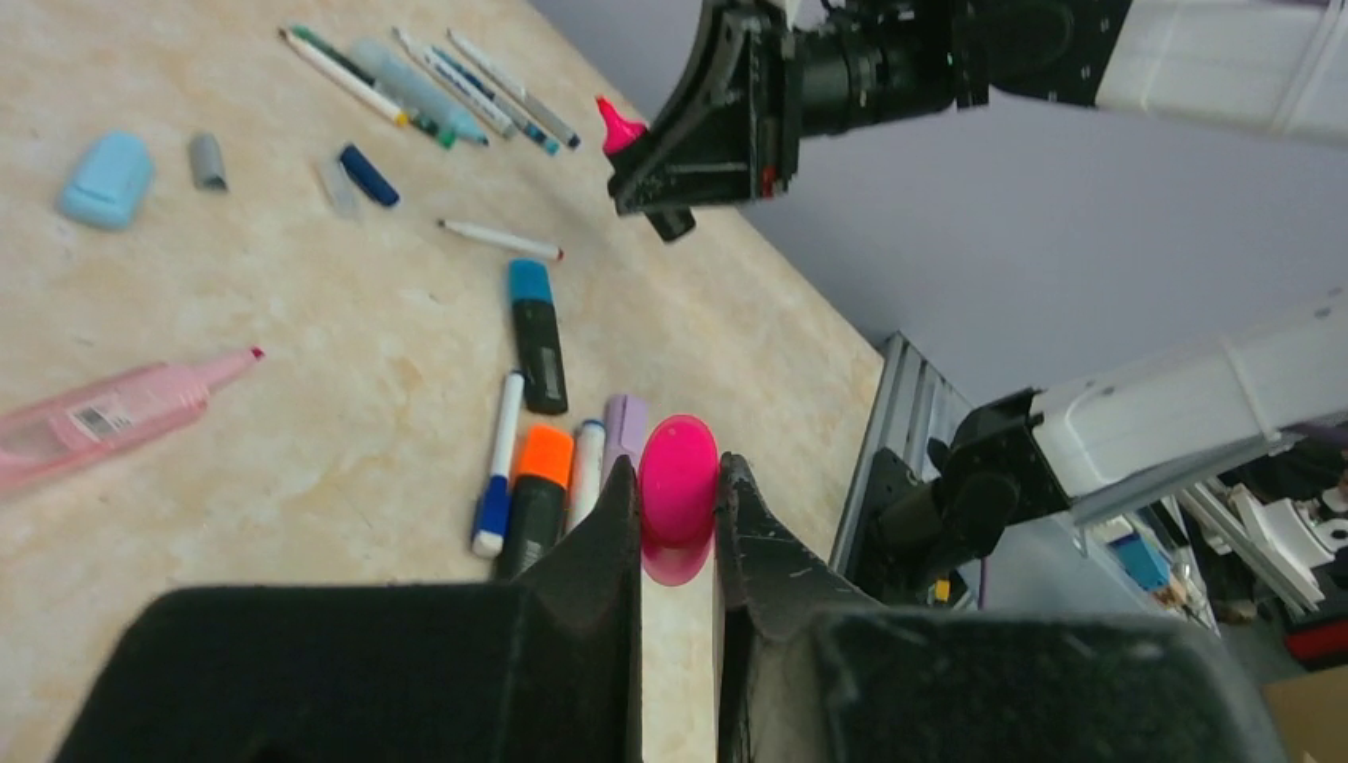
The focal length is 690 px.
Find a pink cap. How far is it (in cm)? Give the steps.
Position in the image: (681, 457)
Endpoints: (677, 415), (677, 584)
Size in pixels = 584 − 415 = 169 px
Actual size ≈ 3.2 cm
Distance from the camera = focal length × actual size / size in pixels = 690 × 3.2 / 169 = 13.1 cm
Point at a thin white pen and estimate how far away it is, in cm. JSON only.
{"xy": [512, 242], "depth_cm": 45.2}
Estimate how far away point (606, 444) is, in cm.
39.9
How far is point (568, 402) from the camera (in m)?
0.396
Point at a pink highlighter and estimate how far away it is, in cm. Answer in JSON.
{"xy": [86, 425], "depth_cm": 24.0}
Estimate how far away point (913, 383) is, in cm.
72.8
